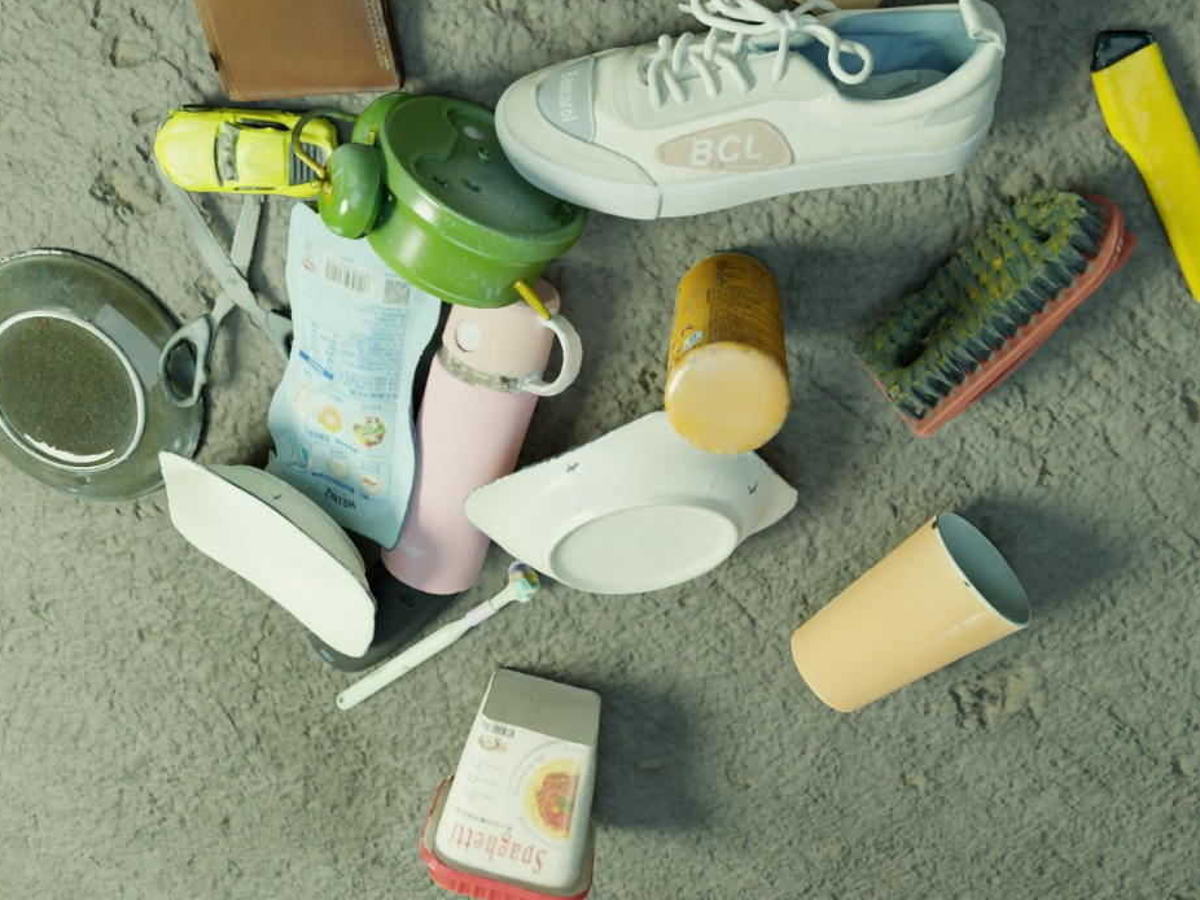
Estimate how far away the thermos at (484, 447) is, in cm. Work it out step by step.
Opposite edges: (544, 279), (411, 588)
Physical size across the view ≈ 19.8 cm
Apparent size = sqrt((544 - 411)^2 + (588 - 279)^2) = 336 px
Focal length ≈ 1190 px
Depth = focal length * physical size / apparent size = 1190 * 19.8 / 336 = 70.1 cm
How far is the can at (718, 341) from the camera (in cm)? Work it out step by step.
Opposite edges: (727, 252), (726, 454)
Physical size across the view ≈ 10.4 cm
Apparent size = sqrt((727 - 726)^2 + (454 - 252)^2) = 202 px
Depth = focal length * physical size / apparent size = 1190 * 10.4 / 202 = 61.3 cm
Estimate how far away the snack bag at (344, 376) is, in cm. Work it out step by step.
Opposite edges: (297, 204), (392, 547)
Physical size across the view ≈ 20.9 cm
Apparent size = sqrt((392 - 297)^2 + (547 - 204)^2) = 356 px
Depth = focal length * physical size / apparent size = 1190 * 20.9 / 356 = 69.9 cm
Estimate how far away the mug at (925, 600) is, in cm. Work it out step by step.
Opposite edges: (794, 664), (1005, 559)
Physical size across the view ≈ 14.0 cm
Apparent size = sqrt((1005 - 794)^2 + (664 - 559)^2) = 236 px
Depth = focal length * physical size / apparent size = 1190 * 14.0 / 236 = 70.6 cm
